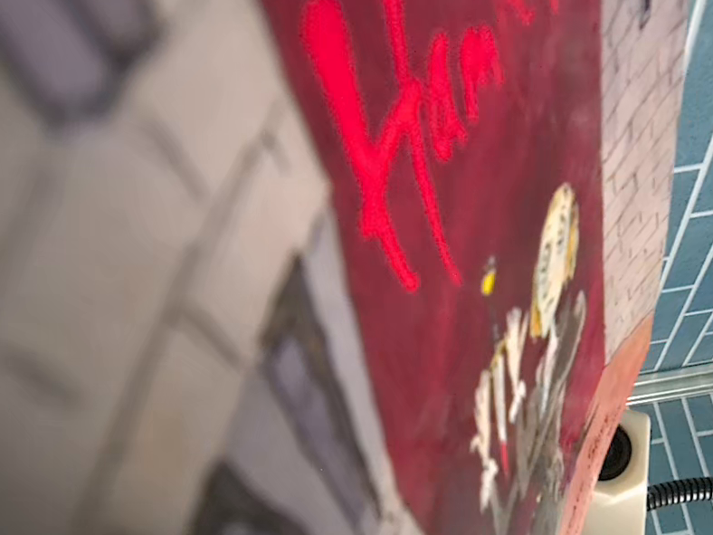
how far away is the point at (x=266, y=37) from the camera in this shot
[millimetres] 50mm
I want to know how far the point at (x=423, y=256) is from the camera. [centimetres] 6.3cm
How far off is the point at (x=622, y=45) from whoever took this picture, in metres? 0.094m
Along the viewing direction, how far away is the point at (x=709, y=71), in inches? 16.0in
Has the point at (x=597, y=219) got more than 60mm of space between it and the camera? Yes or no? yes
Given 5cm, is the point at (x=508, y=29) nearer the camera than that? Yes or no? no
